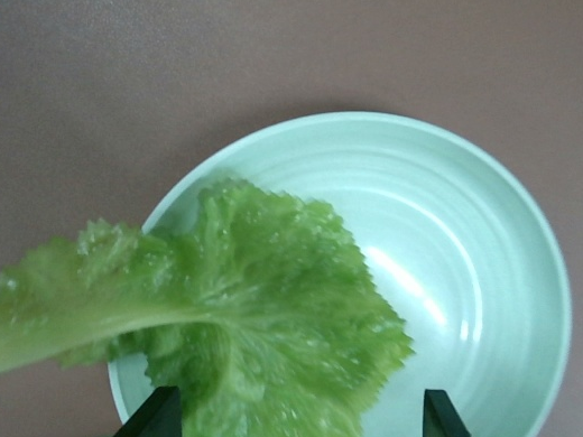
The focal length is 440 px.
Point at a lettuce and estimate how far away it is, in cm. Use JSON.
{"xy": [264, 325], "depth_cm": 18.4}
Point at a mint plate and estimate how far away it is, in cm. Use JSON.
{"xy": [482, 258], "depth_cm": 20.4}
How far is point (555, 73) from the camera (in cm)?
20.0
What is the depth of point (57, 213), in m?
0.184
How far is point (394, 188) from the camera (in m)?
0.192
